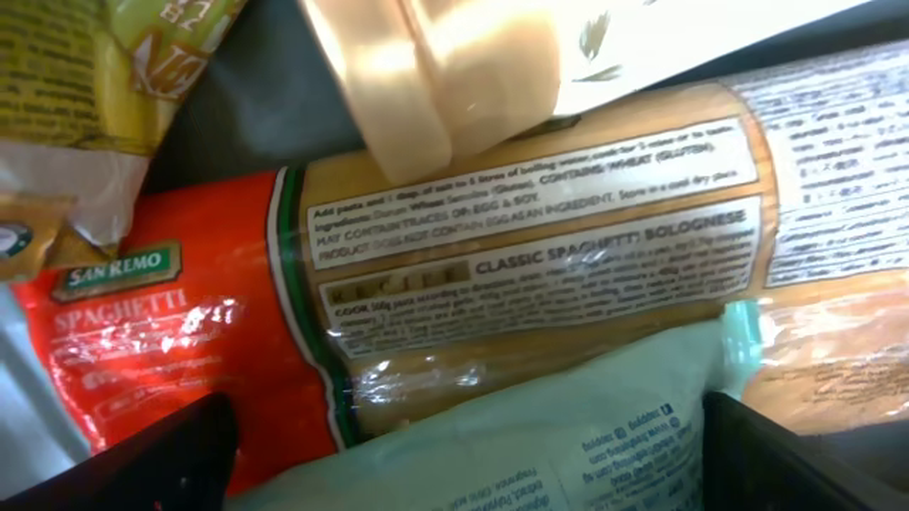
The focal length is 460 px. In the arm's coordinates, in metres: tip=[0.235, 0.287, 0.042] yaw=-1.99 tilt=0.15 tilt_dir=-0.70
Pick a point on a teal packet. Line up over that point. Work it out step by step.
Teal packet: pixel (575, 442)
Going straight down, the gripper lands at: (451, 419)
Gap right in the image ~ 0.020 m
Gap up in the image ~ 0.008 m (measured parallel to the ground, though from here the point appears below the landing spot)
Image right, in the arm's axes = (cos(yaw), sin(yaw)) = (cos(-1.99), sin(-1.99)) = (-0.407, -0.913)
Image up, in the arm's axes = (-sin(yaw), cos(yaw)) = (0.913, -0.407)
Move = gap right * image right + gap up * image up = 0.020 * (-0.407, -0.913) + 0.008 * (0.913, -0.407) = (-0.001, -0.022) m
New position = tip + move = (0.235, 0.287) + (-0.001, -0.022) = (0.234, 0.265) m
Length of the move = sqrt((-0.001)**2 + (-0.022)**2) = 0.022 m
Lined up before the move (within 0.02 m)? 0.022 >= 0.02, so no
